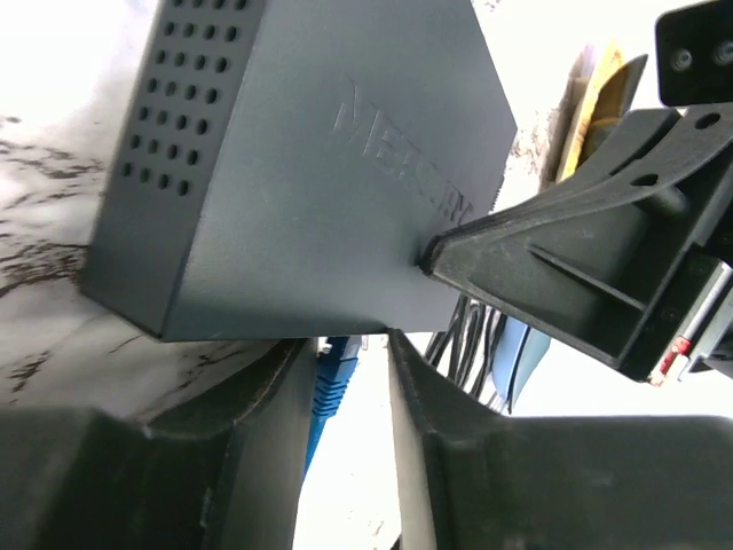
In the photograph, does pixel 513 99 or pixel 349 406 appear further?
pixel 513 99

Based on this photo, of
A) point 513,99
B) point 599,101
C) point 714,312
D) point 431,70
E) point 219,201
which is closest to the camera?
point 219,201

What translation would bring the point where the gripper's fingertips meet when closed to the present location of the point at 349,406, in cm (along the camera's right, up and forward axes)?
(-0.3, -3.8, 5.5)

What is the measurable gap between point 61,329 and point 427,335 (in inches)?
8.31

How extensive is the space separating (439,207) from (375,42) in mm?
68

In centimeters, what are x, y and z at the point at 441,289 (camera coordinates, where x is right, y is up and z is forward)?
(2.9, -0.3, 18.0)

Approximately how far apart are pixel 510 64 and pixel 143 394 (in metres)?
0.245

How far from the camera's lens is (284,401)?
10.4 centimetres

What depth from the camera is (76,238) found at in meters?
0.078

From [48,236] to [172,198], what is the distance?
2.3cm

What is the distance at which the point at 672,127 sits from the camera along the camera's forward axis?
0.165m

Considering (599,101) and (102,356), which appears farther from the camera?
(599,101)

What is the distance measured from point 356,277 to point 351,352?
4.1cm

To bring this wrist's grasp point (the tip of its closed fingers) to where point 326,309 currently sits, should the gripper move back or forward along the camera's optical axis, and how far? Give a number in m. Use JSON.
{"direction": "back", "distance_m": 0.040}

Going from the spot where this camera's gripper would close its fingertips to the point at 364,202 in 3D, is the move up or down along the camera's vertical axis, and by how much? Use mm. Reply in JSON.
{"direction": "up", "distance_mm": 38}

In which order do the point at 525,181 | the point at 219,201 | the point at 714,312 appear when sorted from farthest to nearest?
the point at 525,181 → the point at 714,312 → the point at 219,201

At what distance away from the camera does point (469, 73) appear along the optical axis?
138 millimetres

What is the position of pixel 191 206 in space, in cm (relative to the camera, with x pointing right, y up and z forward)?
(-2.7, 1.1, 6.8)

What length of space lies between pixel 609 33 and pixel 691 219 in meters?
0.473

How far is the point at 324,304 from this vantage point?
10.8 centimetres

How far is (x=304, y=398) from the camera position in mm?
135

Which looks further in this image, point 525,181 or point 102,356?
point 525,181

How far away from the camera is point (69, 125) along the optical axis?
71mm

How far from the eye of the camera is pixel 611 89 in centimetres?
44.1

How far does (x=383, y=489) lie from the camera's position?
0.964 ft

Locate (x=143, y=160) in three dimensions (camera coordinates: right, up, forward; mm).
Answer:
(-38, 20, 74)

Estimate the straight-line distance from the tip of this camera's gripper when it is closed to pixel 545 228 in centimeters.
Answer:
7.6
